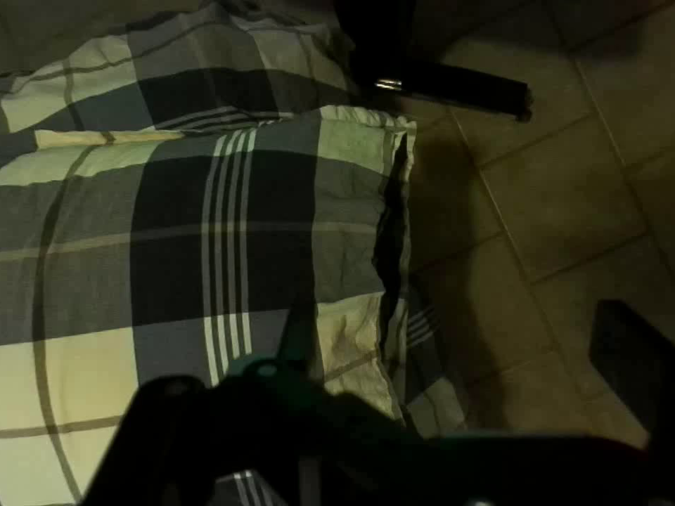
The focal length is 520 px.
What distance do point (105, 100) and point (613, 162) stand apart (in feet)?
3.453

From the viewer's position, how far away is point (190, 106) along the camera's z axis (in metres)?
0.533

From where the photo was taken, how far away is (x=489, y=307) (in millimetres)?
1201

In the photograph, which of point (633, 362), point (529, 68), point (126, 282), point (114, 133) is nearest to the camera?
point (633, 362)

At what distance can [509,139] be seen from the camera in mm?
1176

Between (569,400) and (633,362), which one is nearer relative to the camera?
(633,362)

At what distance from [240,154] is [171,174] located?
63 millimetres

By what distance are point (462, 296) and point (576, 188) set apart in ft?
1.176

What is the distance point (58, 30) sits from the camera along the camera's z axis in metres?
1.298

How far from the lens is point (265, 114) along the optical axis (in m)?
0.539

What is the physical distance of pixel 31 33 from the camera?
1310 millimetres

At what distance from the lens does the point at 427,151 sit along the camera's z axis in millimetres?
1202

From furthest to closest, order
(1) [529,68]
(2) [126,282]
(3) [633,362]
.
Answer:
(1) [529,68] > (2) [126,282] > (3) [633,362]

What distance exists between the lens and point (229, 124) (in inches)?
20.86

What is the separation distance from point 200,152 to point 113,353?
0.192m

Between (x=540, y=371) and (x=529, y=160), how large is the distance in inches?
19.44

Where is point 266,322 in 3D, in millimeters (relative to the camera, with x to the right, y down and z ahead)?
(-61, 60, 448)

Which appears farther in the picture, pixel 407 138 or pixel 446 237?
pixel 446 237

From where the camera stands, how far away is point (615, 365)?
0.467 ft

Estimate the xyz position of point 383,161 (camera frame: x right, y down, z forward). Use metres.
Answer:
(0.047, -0.093, 0.526)

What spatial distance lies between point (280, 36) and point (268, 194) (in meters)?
0.202

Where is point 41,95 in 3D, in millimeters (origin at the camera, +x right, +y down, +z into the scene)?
(-316, -169, 567)

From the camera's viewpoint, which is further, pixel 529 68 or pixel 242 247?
pixel 529 68
